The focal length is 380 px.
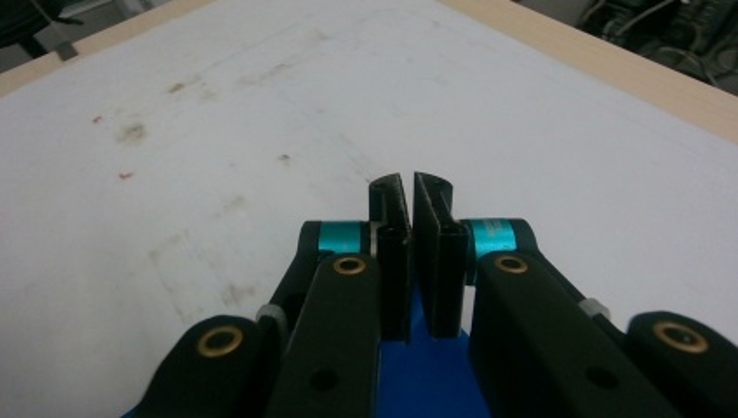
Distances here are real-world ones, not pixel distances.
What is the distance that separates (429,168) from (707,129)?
20.2 centimetres

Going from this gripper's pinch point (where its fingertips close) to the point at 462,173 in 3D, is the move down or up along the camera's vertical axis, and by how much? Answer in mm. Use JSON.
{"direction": "up", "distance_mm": 32}

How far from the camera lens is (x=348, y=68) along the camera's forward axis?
363 mm

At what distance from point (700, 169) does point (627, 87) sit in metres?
0.09

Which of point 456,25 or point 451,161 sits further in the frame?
point 456,25

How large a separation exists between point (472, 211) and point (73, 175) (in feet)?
1.09

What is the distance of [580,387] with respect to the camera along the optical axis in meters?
0.05

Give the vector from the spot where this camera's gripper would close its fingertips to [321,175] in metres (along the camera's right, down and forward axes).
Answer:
(-0.045, -0.032, 0.177)

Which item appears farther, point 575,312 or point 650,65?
point 650,65

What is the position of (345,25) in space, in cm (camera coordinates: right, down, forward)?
(-2.5, -19.9, 40.9)

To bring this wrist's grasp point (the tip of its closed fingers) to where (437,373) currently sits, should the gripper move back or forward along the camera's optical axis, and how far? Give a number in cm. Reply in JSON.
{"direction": "forward", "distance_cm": 8.2}

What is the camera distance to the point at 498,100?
314mm

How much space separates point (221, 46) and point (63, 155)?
190mm

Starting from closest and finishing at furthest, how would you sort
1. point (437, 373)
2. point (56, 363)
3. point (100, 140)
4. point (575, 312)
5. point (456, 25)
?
point (575, 312) < point (437, 373) < point (56, 363) < point (100, 140) < point (456, 25)

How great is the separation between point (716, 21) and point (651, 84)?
1.35 m

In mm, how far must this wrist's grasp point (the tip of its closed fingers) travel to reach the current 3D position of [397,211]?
17

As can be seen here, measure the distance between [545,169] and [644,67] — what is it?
151 mm

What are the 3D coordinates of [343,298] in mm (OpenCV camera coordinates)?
(-4, 15, 64)

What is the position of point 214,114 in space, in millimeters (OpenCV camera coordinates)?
(-141, -87, 347)

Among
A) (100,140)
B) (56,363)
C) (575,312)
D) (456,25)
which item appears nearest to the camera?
(575,312)

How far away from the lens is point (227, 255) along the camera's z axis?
0.843 ft

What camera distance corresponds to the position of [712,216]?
23.2cm

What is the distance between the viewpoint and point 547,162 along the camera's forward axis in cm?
27.1

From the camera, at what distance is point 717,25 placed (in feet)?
3.96

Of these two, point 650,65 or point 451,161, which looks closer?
point 451,161

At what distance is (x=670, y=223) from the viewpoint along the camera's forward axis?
0.23 m

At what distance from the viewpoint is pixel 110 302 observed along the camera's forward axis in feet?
0.81
